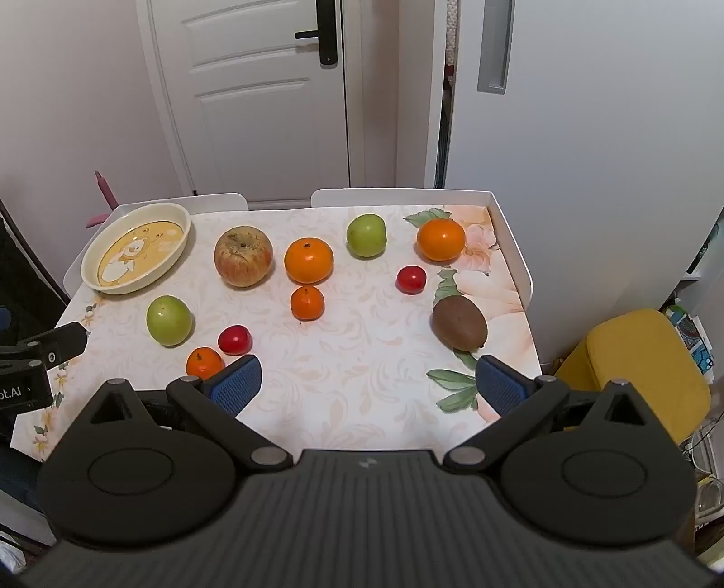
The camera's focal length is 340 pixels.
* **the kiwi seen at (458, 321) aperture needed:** 5.0 cm
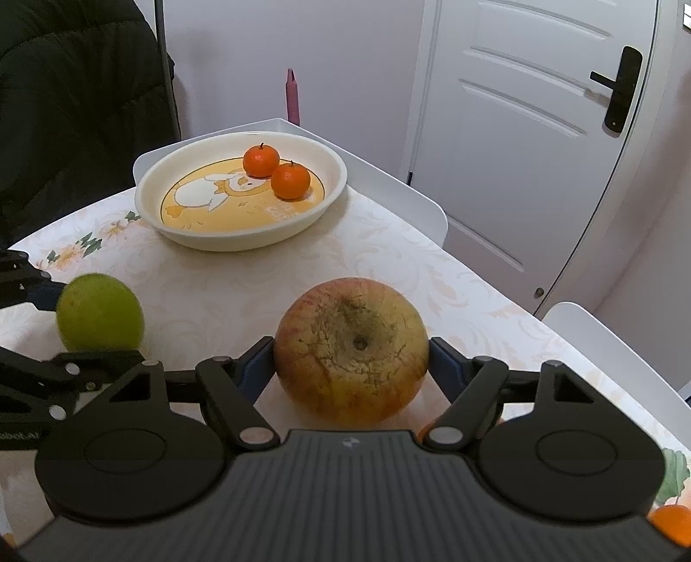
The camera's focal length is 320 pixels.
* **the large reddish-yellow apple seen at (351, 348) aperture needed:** 6.0 cm
